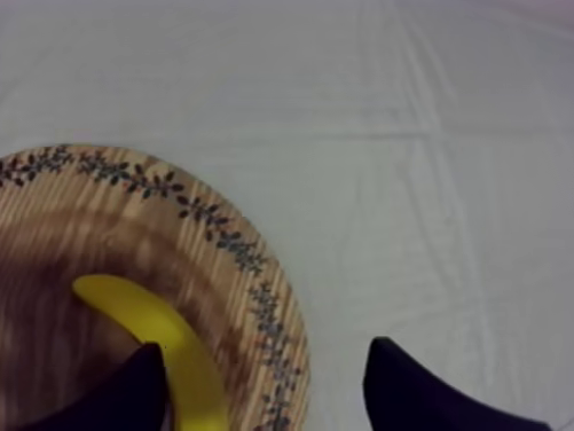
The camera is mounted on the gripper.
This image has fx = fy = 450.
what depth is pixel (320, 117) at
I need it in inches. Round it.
~15 inches

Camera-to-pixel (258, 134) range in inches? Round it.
~14 inches

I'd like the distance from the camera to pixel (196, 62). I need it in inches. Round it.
~15 inches

